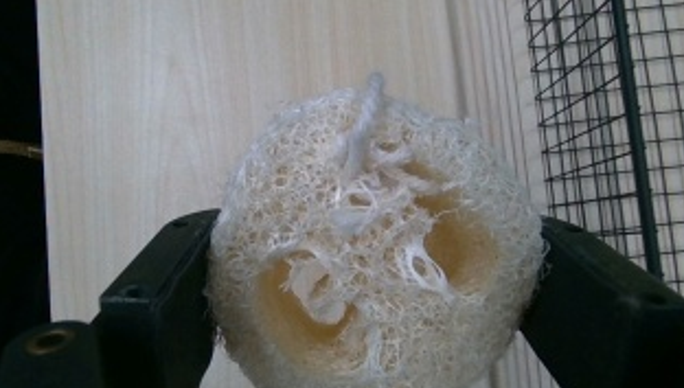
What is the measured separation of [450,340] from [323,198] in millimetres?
29

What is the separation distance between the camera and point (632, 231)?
0.225 metres

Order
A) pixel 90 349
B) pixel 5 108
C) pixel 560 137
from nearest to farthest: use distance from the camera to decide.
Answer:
pixel 90 349, pixel 560 137, pixel 5 108

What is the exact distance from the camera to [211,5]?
0.239 meters

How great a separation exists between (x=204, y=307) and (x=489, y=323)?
0.047 meters

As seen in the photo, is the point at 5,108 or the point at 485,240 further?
the point at 5,108

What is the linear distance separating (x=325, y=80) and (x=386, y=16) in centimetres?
4.4

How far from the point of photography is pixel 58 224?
227 mm

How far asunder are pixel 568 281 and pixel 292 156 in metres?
0.050

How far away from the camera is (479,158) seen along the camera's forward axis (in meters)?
0.070

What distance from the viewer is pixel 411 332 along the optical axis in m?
0.071

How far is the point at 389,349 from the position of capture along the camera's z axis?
71 mm

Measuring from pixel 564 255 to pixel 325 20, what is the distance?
19.1 cm

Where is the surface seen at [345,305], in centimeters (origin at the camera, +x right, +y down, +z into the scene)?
(0.0, 1.7, 7.2)

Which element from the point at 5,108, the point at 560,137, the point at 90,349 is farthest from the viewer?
the point at 5,108

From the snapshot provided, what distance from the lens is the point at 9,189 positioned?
330mm

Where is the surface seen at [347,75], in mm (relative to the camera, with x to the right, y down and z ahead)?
(3, -58, 236)

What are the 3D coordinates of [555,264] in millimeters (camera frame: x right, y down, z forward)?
(36, 12, 82)

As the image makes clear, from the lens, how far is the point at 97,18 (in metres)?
0.238

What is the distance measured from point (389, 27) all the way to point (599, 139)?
114 mm

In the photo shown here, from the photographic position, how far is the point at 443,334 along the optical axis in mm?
71

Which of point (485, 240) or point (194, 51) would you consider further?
point (194, 51)

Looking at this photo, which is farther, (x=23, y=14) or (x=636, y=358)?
(x=23, y=14)
